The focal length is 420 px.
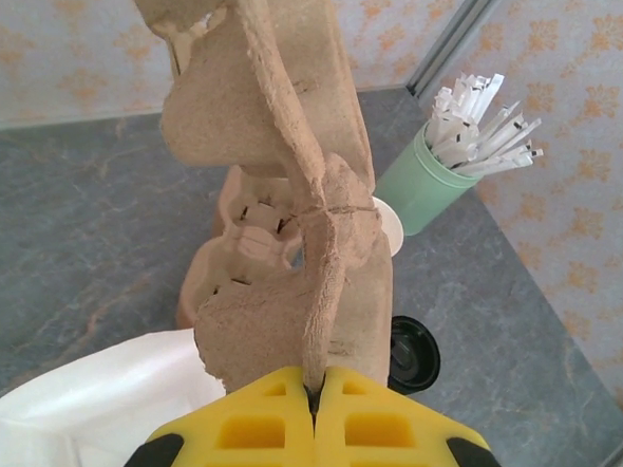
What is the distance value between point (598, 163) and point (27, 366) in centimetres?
79.8

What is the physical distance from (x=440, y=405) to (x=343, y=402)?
52.7 centimetres

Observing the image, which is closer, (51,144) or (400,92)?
(51,144)

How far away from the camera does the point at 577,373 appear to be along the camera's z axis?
643 millimetres

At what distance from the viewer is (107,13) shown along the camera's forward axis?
0.473 m

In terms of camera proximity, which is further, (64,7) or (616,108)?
(616,108)

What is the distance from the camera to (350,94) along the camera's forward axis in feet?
0.434

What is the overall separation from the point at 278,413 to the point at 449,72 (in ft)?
2.883

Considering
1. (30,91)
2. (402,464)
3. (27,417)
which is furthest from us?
(30,91)

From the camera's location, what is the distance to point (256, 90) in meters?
0.095

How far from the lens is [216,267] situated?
430mm

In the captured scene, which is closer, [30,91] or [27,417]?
[27,417]

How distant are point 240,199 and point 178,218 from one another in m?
0.114

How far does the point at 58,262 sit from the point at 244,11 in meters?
0.467

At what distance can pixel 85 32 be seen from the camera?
0.481 m

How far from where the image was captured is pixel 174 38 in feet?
0.356

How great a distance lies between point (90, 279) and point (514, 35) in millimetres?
746

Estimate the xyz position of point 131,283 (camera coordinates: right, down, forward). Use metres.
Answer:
(-0.208, 0.058, 0.476)

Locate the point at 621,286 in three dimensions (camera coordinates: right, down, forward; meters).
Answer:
(0.489, 0.084, 0.651)

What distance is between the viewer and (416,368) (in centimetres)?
50.8

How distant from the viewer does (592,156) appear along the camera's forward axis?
643mm

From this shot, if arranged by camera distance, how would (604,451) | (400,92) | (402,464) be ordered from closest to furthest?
(402,464) < (604,451) < (400,92)

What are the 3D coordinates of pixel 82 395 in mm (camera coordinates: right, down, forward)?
(-118, 84, 212)
